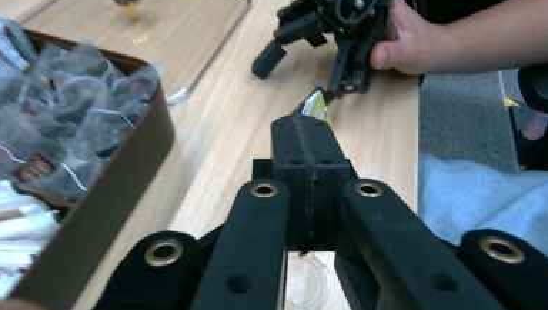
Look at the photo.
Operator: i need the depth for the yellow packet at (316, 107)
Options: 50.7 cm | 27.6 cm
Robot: 27.6 cm
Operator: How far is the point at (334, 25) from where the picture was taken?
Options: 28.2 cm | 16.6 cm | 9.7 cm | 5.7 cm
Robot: 28.2 cm
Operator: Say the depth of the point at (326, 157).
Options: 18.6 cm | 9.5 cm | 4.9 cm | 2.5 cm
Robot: 9.5 cm
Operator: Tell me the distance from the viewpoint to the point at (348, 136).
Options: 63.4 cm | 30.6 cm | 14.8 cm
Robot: 30.6 cm
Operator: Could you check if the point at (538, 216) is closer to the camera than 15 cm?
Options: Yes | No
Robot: No
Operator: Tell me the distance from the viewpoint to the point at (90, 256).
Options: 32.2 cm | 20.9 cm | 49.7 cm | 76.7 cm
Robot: 20.9 cm
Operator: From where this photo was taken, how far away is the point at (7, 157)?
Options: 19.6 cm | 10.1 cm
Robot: 19.6 cm
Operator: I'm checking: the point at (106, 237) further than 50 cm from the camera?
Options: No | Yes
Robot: No
